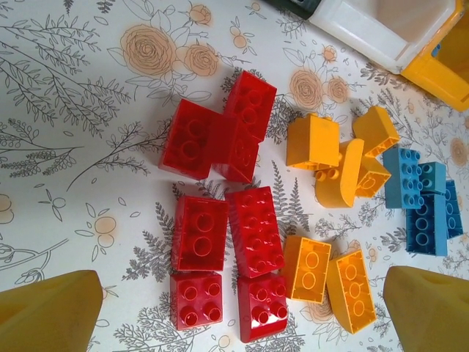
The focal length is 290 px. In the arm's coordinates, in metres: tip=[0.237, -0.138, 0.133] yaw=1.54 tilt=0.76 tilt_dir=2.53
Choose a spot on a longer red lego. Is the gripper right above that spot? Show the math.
Longer red lego: pixel (253, 219)
Spot straight below the gripper: (163, 251)
Offset right in the image: about 0.060 m
Offset up in the image: about 0.021 m
Image right, in the arm's axes = (cos(yaw), sin(yaw)) = (cos(1.54), sin(1.54)) = (0.031, 1.000)
Image up, in the arm's axes = (-sin(yaw), cos(yaw)) = (-1.000, 0.031)
Move = offset right * image right + offset up * image up = 0.060 * (0.031, 1.000) + 0.021 * (-1.000, 0.031) = (-0.019, 0.061) m
New position = tip + move = (0.237, -0.138) + (-0.019, 0.061) = (0.218, -0.077) m
Length of the move = sqrt((-0.019)^2 + 0.061^2) = 0.064 m
Lined up (within 0.02 m)? 0.064 >= 0.02, so no
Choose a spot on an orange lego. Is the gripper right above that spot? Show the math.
Orange lego: pixel (349, 290)
Spot straight below the gripper: (163, 251)
Offset right in the image: about 0.154 m
Offset up in the image: about -0.040 m
Image right, in the arm's axes = (cos(yaw), sin(yaw)) = (cos(1.54), sin(1.54)) = (0.031, 1.000)
Image up, in the arm's axes = (-sin(yaw), cos(yaw)) = (-1.000, 0.031)
Move = offset right * image right + offset up * image up = 0.154 * (0.031, 1.000) + (-0.040) * (-1.000, 0.031) = (0.045, 0.153) m
New position = tip + move = (0.237, -0.138) + (0.045, 0.153) = (0.282, 0.015) m
Length of the move = sqrt(0.045^2 + 0.153^2) = 0.159 m
Lined up (within 0.02 m)? 0.159 >= 0.02, so no
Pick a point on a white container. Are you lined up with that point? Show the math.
White container: pixel (390, 31)
Spot straight below the gripper: (163, 251)
Offset right in the image: about 0.198 m
Offset up in the image: about 0.196 m
Image right, in the arm's axes = (cos(yaw), sin(yaw)) = (cos(1.54), sin(1.54)) = (0.031, 1.000)
Image up, in the arm's axes = (-sin(yaw), cos(yaw)) = (-1.000, 0.031)
Move = offset right * image right + offset up * image up = 0.198 * (0.031, 1.000) + 0.196 * (-1.000, 0.031) = (-0.190, 0.204) m
New position = tip + move = (0.237, -0.138) + (-0.190, 0.204) = (0.047, 0.066) m
Length of the move = sqrt((-0.190)^2 + 0.204^2) = 0.279 m
Lined up (within 0.02 m)? 0.279 >= 0.02, so no
